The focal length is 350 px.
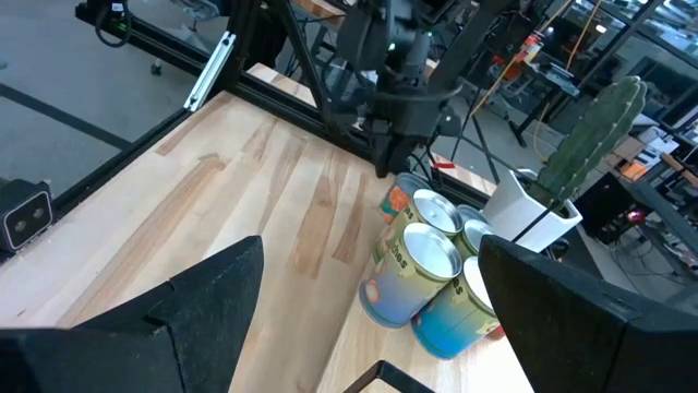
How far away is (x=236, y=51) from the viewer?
2.031 ft

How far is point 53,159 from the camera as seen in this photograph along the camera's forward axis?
1.42 metres

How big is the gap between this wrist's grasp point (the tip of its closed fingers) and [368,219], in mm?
458

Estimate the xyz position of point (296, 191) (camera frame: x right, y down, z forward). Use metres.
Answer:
(-0.076, -0.006, 0.541)

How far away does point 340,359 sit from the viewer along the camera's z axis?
32.2 centimetres

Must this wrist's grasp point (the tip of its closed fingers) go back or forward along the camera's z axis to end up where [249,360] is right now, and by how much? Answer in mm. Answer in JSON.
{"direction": "forward", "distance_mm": 221}

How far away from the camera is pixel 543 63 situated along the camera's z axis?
12.856ft

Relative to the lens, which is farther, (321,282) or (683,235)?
(683,235)

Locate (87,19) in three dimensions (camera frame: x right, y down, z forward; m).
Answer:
(-0.469, -0.321, 0.640)

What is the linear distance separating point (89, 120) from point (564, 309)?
6.685ft

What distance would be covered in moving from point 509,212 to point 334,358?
0.41m

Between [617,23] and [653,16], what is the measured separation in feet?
1.28

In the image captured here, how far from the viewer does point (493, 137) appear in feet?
12.70

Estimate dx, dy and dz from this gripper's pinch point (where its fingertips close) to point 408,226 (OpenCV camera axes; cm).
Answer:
(5.2, 1.2, 24.8)

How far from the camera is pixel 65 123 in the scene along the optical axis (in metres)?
1.56

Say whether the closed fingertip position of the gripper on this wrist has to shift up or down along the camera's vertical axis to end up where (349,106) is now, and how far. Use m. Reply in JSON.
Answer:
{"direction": "up", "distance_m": 0.123}

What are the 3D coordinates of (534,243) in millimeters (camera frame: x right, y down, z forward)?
(325, 83, 608)

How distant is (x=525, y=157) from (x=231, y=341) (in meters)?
4.25

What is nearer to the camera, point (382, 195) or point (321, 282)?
point (321, 282)

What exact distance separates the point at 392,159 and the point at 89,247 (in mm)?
359

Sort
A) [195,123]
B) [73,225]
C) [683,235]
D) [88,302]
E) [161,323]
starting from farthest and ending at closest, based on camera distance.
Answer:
[683,235], [195,123], [73,225], [88,302], [161,323]

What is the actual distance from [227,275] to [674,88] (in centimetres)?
534.8

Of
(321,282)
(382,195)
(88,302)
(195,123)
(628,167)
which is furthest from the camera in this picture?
(628,167)

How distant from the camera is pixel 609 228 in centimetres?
314.2

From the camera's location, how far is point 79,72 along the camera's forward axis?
1.86m

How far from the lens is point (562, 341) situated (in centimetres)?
7.3

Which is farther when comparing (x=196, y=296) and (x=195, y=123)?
(x=195, y=123)
